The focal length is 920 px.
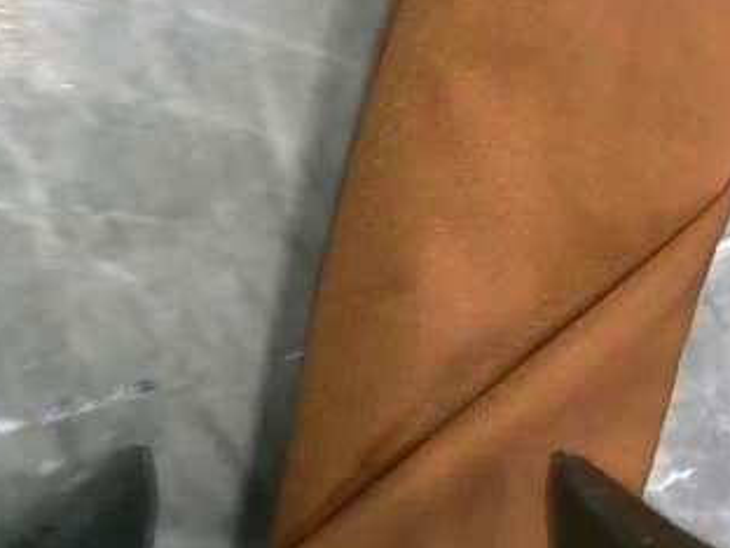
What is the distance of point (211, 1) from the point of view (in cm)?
14.9

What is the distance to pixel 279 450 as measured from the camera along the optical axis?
16.4 centimetres

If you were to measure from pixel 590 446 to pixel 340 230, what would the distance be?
2.60 inches

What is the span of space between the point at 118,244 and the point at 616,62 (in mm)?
89

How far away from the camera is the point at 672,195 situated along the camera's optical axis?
0.174 m

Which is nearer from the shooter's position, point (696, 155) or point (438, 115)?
point (438, 115)

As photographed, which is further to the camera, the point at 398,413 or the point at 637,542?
the point at 398,413

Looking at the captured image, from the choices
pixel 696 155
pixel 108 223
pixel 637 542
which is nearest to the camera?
pixel 637 542

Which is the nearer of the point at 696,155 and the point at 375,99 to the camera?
the point at 375,99

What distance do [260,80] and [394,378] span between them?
0.175 feet

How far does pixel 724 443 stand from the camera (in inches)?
8.80

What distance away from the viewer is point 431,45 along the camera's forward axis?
149 millimetres

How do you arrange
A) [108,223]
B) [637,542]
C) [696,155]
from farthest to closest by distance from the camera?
[696,155]
[108,223]
[637,542]

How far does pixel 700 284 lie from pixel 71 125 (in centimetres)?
12.2

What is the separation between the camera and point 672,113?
0.169 meters

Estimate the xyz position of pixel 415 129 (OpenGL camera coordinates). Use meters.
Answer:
(0.008, 0.023, -0.149)

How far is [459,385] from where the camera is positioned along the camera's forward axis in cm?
15.6

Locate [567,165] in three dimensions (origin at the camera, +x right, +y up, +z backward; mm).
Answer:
(35, 19, -161)

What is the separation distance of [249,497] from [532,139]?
7.9 cm

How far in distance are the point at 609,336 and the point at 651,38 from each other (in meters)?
0.053

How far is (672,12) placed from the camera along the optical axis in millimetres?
165

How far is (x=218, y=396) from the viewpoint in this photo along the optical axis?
157 millimetres

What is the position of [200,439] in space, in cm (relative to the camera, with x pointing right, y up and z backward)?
(-2.8, -2.8, -15.6)
